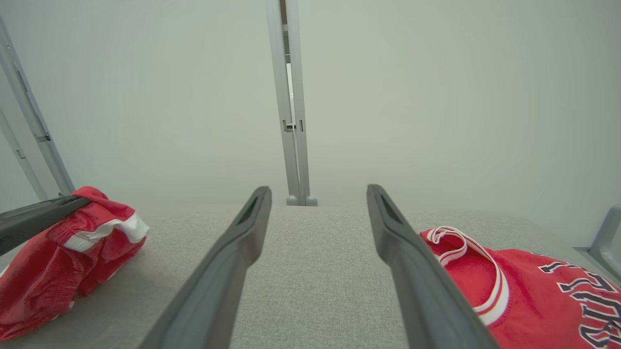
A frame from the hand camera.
Question: By how much does the camera's distance to pixel (73, 73) exceed its distance to pixel (403, 118)?
Answer: 0.120 meters.

Question: By how much does the camera's distance to pixel (269, 117) exceed its distance to pixel (276, 225)?
Answer: 0.297 meters.

Question: Estimate how far from the lens pixel (423, 193) is.
Answer: 0.757 meters.

Question: How far does pixel (566, 86) lie from the point of view of this shot?
Answer: 0.584 meters.

Question: the depth at pixel (529, 55)?
Answer: 0.575 meters.

Question: Measure the straight-line distance from pixel (269, 117) to pixel (529, 55).
Answer: 0.706 meters.

Question: Find the distance between pixel (566, 86) and pixel (276, 225).
Answer: 0.804 meters.

